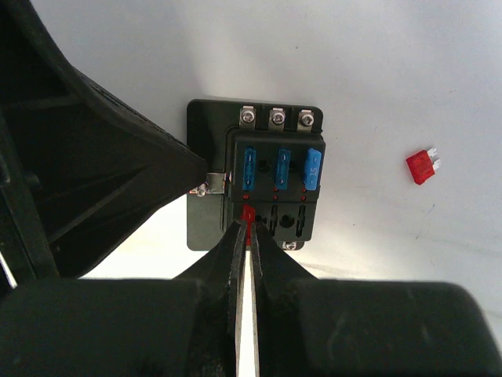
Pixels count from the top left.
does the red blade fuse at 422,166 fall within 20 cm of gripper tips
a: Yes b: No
a

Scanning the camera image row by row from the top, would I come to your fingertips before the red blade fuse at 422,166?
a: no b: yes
a

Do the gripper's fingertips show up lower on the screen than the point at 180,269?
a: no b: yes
a

